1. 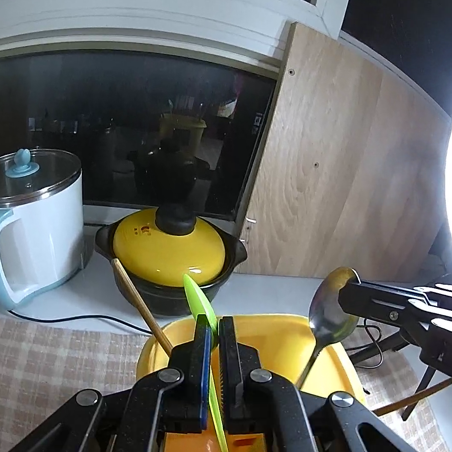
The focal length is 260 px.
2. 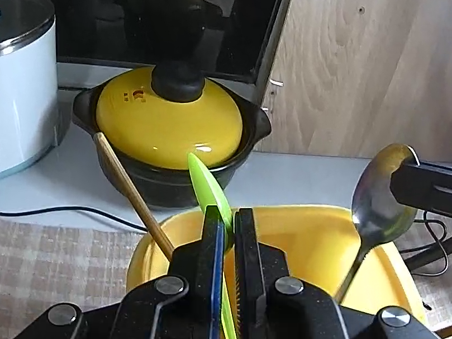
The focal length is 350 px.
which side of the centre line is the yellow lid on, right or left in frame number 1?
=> left
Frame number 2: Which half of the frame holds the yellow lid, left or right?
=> left
